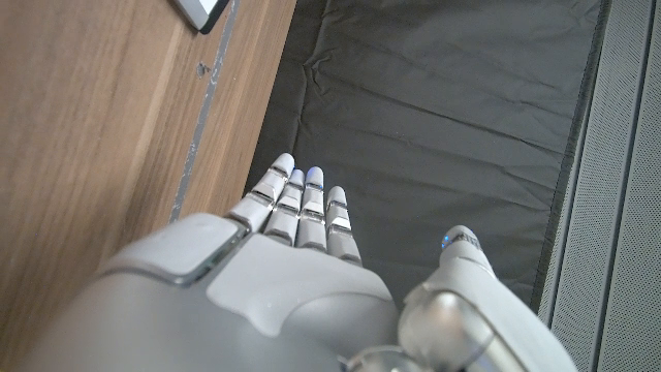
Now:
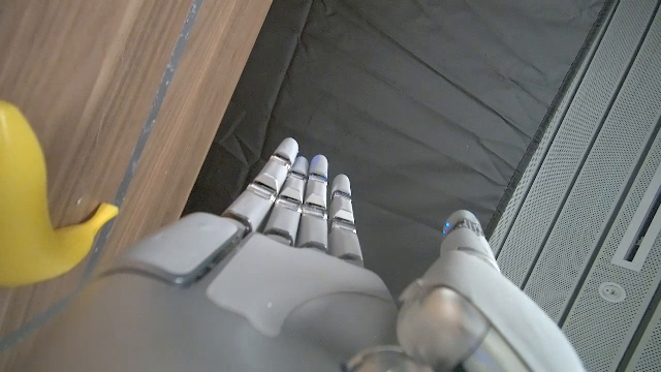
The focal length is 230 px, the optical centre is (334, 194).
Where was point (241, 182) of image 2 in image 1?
hidden
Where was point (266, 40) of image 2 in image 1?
[270, 130]
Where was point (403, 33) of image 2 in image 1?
[398, 89]
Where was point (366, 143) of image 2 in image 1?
[383, 201]
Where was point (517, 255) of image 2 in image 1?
[584, 275]
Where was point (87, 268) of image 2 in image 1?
out of view
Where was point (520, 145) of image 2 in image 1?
[552, 164]
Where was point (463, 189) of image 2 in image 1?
[500, 225]
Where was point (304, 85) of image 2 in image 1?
[311, 160]
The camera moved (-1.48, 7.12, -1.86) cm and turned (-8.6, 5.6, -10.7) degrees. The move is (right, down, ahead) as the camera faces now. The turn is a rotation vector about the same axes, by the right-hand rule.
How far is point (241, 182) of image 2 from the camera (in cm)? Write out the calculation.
In image 1: hidden, so can't triangulate
Estimated depth ≈ 55.6 cm
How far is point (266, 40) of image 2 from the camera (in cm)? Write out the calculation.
In image 1: (270, 130)
Lens distortion: small, but non-square pixels can throw off triangulation
Estimated depth ≈ 51.9 cm
